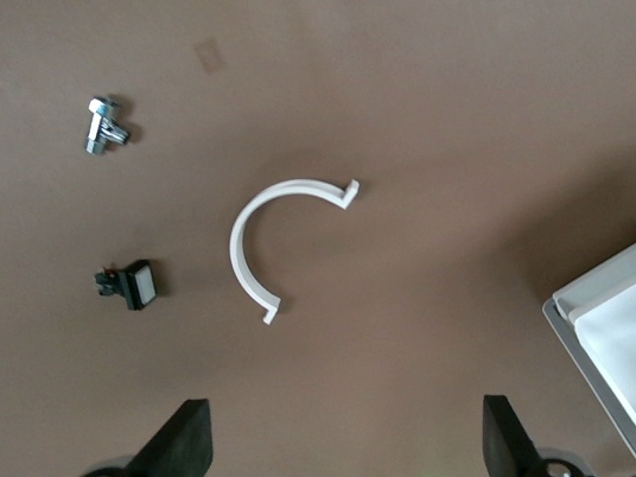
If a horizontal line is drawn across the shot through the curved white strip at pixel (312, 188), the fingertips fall below it.
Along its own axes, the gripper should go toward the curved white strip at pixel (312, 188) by 0.060 meters left and 0.080 meters up.
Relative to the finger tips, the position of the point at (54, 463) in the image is lower.
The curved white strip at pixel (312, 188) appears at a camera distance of 0.489 meters.
